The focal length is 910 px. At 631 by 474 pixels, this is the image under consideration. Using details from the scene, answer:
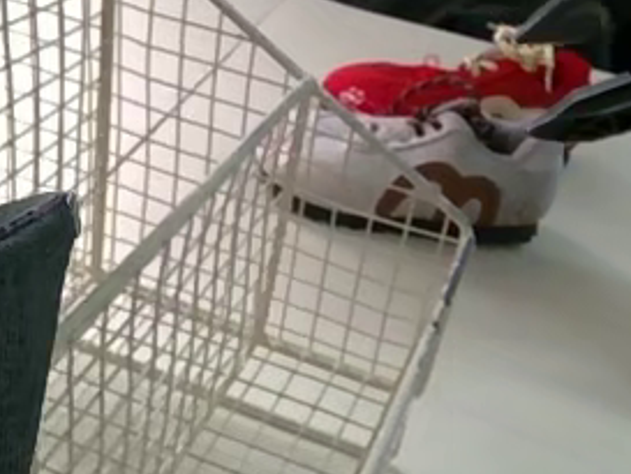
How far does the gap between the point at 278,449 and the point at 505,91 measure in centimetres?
28.0

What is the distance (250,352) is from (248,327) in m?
0.016

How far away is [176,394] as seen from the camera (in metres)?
0.340

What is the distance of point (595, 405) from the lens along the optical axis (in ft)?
1.332

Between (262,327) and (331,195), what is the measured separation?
4.50 inches

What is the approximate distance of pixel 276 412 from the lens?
368 millimetres

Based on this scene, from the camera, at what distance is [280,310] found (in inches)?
16.50

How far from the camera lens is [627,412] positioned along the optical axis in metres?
0.406

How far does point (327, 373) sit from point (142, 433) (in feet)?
0.340

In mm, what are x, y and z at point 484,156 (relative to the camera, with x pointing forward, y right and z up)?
(470, 87, 43)

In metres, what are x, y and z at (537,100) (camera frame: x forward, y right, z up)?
(0.541, 0.133, 0.082)

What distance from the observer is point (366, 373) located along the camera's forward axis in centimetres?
39.2

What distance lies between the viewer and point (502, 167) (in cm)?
47.1

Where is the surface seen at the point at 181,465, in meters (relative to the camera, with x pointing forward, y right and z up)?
(0.340, -0.049, -0.083)

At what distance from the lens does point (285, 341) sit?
0.397 m

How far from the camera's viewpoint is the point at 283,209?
0.333 m
